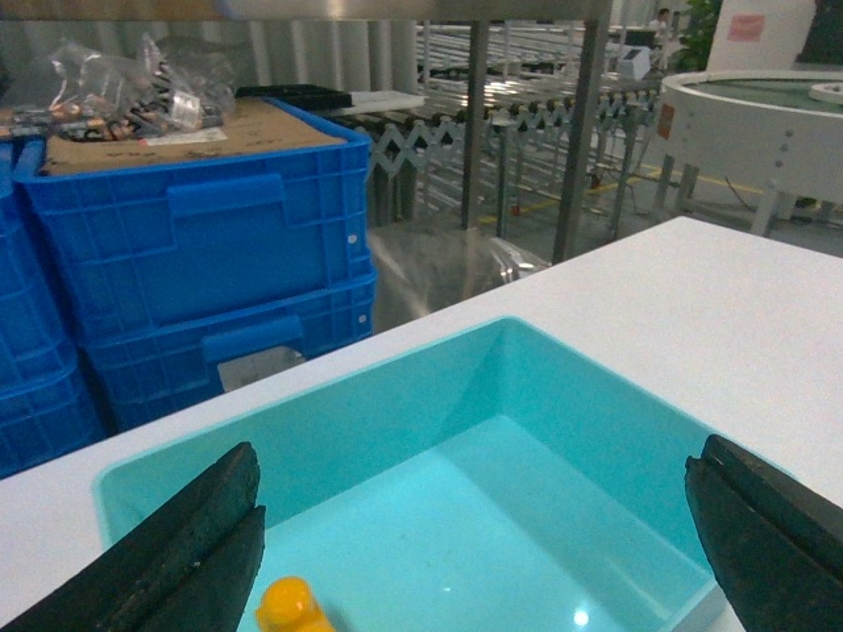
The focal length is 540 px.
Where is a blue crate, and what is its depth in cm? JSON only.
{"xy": [165, 244], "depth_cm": 50.1}
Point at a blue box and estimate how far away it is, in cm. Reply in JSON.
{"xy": [48, 418], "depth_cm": 47.3}
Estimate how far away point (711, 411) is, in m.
0.50
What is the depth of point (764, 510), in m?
0.08
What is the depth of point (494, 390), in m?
0.46
